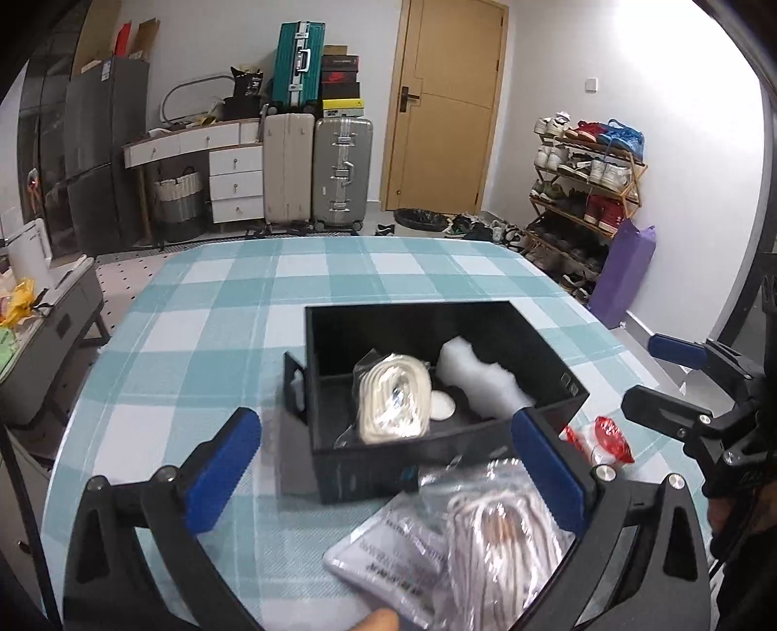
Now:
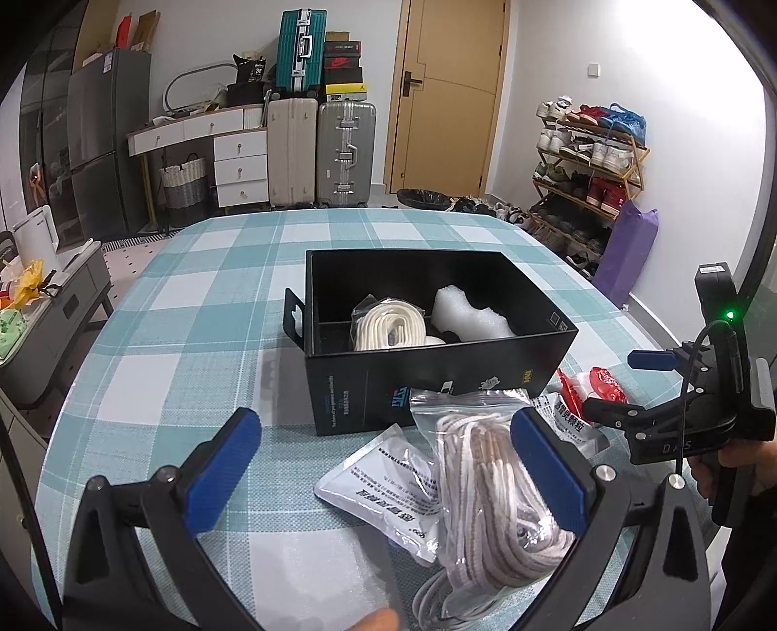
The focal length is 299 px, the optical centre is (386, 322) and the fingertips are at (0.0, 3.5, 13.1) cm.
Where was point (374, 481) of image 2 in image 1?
[382, 555]
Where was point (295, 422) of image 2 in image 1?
[299, 489]
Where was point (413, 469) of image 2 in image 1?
[420, 541]
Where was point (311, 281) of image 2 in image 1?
[310, 337]
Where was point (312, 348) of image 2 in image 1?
[317, 430]
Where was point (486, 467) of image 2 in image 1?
[495, 548]
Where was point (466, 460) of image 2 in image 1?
[477, 544]
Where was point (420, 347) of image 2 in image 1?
[431, 434]
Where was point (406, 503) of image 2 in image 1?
[415, 577]
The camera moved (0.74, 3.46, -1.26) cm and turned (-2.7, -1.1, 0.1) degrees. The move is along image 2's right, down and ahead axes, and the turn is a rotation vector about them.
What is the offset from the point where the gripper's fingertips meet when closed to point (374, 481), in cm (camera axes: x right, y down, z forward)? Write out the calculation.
In image 1: (382, 555)
Lens distortion: too large to triangulate
Estimated depth ≈ 14.6 cm
Right of the camera ≈ -0.7 cm
Down from the camera ≈ 8.6 cm
From the fingertips = (right, down, depth) − fingertips = (-0.7, 8.6, 14.6) − (0.0, 3.5, 13.1) = (-0.7, 5.1, 1.5) cm
Would closing now pinch that exact spot? no
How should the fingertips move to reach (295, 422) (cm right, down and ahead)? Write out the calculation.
In image 1: (299, 489)
Lens distortion: too large to triangulate
Estimated depth ≈ 18.7 cm
Right of the camera ≈ -6.2 cm
Down from the camera ≈ 6.7 cm
From the fingertips = (right, down, depth) − fingertips = (-6.2, 6.7, 18.7) − (0.0, 3.5, 13.1) = (-6.2, 3.2, 5.6) cm
Would closing now pinch that exact spot? no
